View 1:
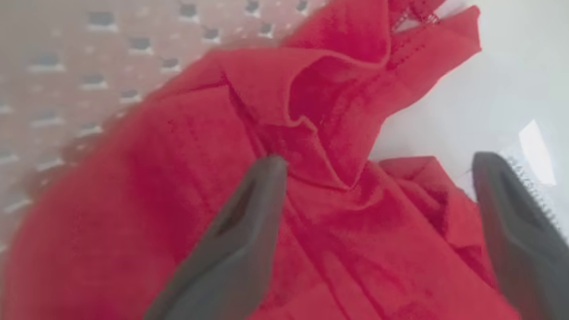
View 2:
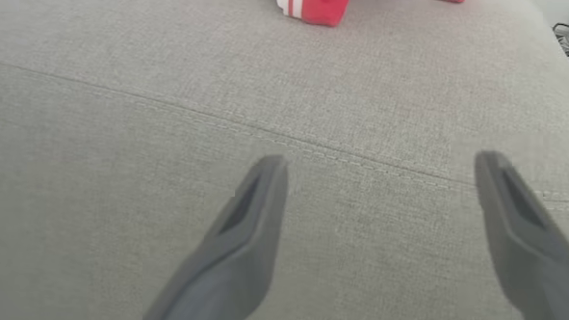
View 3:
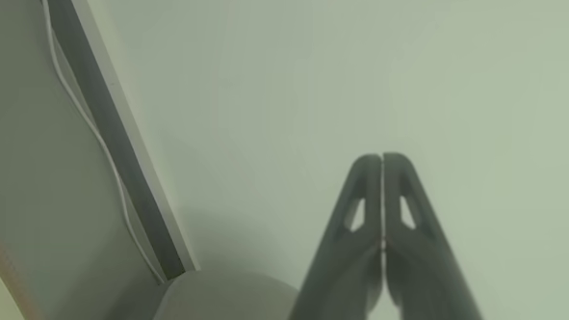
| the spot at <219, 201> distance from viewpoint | 36 inches |
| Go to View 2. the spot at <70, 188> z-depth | 12 inches |
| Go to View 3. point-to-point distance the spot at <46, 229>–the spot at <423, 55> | 23 inches |
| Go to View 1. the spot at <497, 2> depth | 8 inches |
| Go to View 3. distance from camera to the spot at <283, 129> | 31 inches |
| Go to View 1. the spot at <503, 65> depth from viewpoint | 8 inches |
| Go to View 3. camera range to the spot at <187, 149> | 34 inches |
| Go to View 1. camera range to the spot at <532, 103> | 8 inches |
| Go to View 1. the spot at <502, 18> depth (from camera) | 8 inches |
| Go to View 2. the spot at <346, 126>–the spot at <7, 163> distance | 8 inches |
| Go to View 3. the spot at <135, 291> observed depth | 37 inches |
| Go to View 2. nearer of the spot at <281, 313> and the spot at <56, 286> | The spot at <281, 313> |
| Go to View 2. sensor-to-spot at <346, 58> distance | 12 inches |
